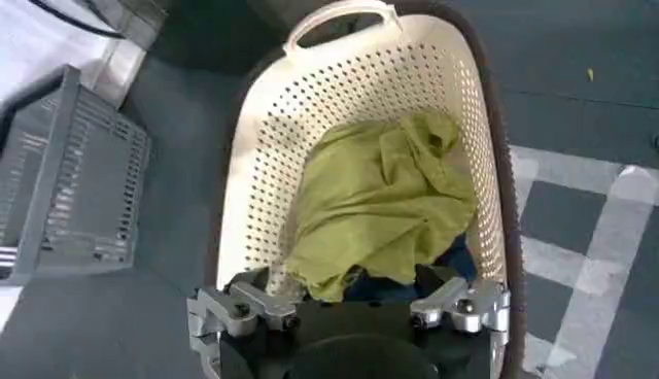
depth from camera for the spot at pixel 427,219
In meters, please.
Roughly 0.321 meters
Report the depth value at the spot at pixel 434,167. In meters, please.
Roughly 0.334 meters
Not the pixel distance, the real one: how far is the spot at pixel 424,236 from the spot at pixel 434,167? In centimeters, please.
Roughly 6.8 centimeters
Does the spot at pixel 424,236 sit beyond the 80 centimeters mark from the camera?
No
